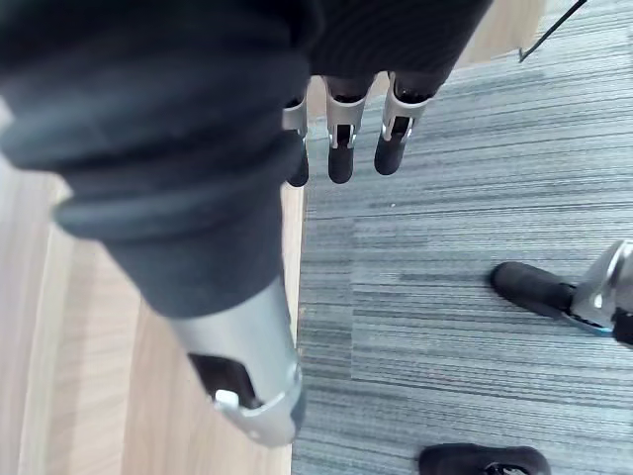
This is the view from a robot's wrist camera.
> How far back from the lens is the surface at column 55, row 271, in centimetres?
I'd estimate 22.0 centimetres.
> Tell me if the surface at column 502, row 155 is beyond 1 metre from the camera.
no
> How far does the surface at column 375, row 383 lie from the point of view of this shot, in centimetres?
Estimated at 56.0 centimetres.
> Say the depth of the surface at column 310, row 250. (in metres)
It's roughly 0.642 metres from the lens.
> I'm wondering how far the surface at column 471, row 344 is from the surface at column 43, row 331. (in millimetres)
Looks like 568 millimetres.
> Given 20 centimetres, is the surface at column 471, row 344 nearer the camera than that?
no
